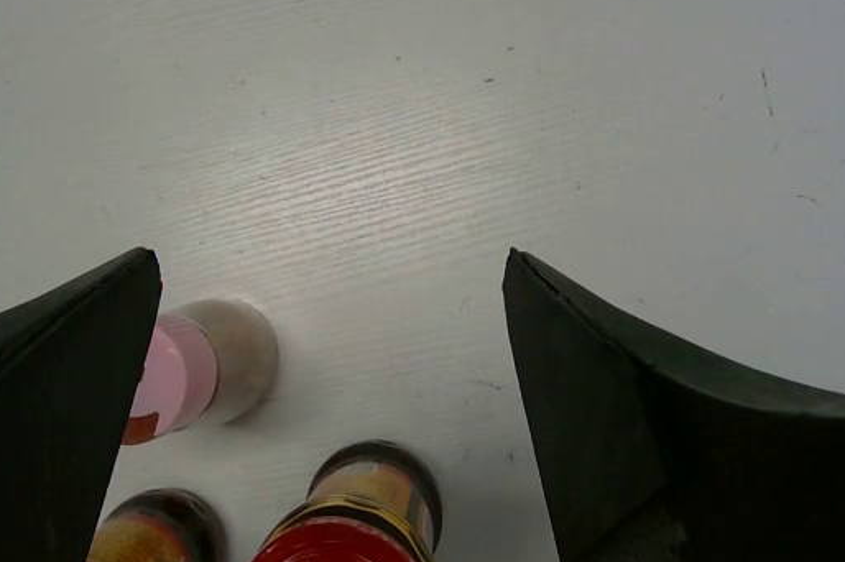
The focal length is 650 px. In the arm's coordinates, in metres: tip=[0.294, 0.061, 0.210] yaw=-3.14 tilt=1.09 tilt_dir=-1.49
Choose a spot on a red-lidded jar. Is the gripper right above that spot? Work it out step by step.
Red-lidded jar: pixel (365, 523)
Spot straight below the gripper: (401, 298)
Gap right in the picture ≈ -0.001 m
Gap up in the picture ≈ -0.076 m
Picture right, in the arm's axes = (cos(yaw), sin(yaw)) = (cos(-3.14), sin(-3.14)) = (-1.000, -0.002)
Picture up, in the arm's axes = (-sin(yaw), cos(yaw)) = (0.002, -1.000)
Move = gap right × picture right + gap up × picture up = -0.001 × (-1.000, -0.002) + (-0.076) × (0.002, -1.000) = (0.001, 0.076) m
New position = tip + move = (0.294, 0.061) + (0.001, 0.076) = (0.295, 0.137) m
Distance to move = √(0.001² + 0.076²) = 0.076 m
Lined up (within 0.02 m)? 0.076 ≥ 0.02, so no
